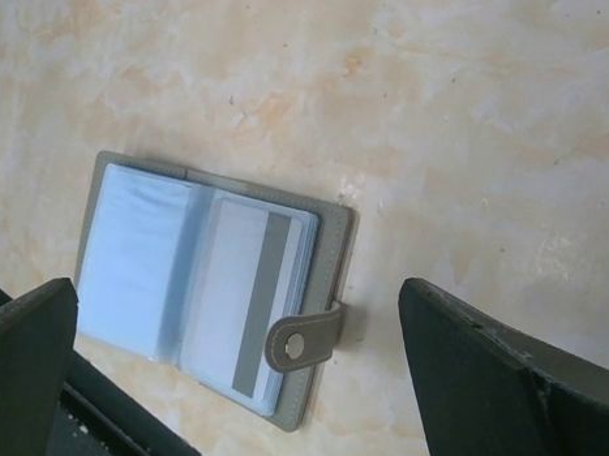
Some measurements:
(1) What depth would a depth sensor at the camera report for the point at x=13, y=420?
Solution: 4.1 in.
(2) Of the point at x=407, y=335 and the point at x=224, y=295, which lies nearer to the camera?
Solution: The point at x=407, y=335.
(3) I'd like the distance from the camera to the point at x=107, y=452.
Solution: 12.8 in.
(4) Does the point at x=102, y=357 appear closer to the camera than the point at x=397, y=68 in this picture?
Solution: Nope.
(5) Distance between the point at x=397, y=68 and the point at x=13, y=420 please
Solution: 7.9 in.
